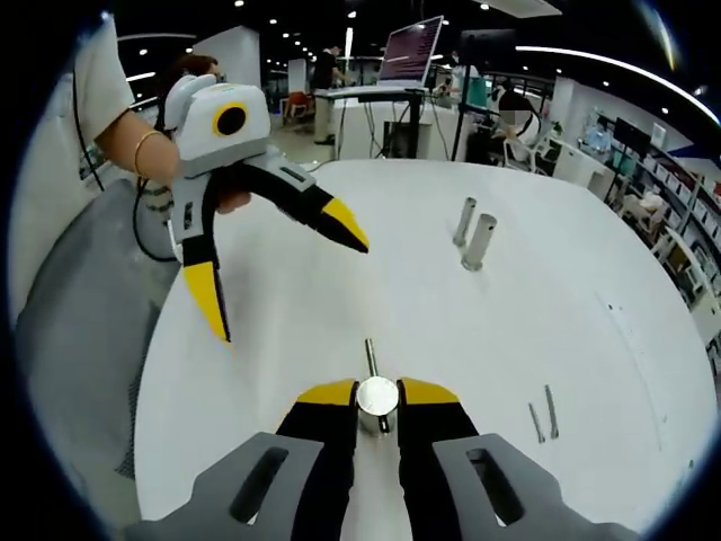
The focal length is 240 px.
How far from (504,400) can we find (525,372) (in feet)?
0.121

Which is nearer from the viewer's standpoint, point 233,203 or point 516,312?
point 233,203

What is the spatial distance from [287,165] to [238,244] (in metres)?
0.154

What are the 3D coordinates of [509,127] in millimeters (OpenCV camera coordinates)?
(1133, -1217, 1461)

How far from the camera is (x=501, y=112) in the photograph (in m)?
1.460

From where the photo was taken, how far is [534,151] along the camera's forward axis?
1515 mm

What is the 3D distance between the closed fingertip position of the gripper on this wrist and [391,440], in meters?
0.053

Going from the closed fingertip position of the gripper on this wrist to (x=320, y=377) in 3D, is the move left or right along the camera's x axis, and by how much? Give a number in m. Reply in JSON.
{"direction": "left", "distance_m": 0.044}

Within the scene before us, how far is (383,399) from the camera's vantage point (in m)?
0.102

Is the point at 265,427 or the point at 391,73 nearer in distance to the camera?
the point at 265,427

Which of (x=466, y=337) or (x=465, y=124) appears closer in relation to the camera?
(x=466, y=337)

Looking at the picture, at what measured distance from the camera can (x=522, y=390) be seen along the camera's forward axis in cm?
15.6

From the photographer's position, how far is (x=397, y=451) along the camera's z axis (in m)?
0.129

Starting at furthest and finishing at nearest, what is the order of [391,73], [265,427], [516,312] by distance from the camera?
[391,73] → [516,312] → [265,427]

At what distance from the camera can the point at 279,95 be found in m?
3.867

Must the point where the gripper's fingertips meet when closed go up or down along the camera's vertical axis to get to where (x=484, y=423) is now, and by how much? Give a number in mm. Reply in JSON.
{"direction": "down", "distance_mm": 50}

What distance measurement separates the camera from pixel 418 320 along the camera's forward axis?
20.8 centimetres

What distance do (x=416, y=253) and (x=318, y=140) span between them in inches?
146.46

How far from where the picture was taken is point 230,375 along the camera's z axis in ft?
0.522

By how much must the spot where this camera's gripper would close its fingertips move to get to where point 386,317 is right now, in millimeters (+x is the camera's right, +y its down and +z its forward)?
(9, -24, 85)

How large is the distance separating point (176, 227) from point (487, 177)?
0.572 m

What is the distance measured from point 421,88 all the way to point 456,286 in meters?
0.521

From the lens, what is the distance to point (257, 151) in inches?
6.33

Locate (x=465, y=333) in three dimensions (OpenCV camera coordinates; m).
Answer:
(0.083, 0.052, 0.198)

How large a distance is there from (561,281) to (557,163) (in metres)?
3.336

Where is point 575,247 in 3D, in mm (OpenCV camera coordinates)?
(358, -49, 309)

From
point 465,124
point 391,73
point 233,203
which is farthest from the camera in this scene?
point 465,124
